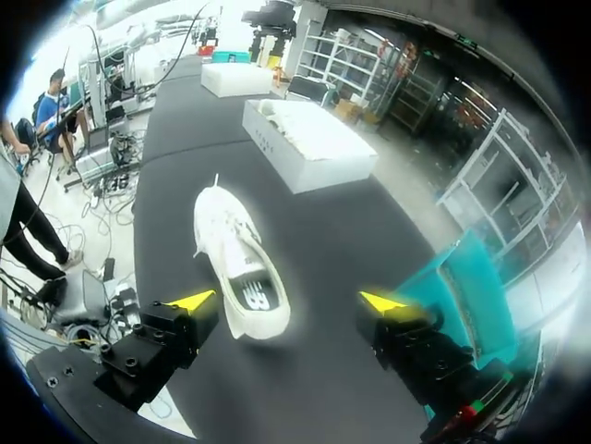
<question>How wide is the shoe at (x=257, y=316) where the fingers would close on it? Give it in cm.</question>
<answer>7.2 cm.</answer>
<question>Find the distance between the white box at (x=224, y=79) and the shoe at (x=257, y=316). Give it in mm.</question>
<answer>1005 mm.</answer>
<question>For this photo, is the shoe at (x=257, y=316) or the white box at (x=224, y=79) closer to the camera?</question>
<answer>The shoe.</answer>
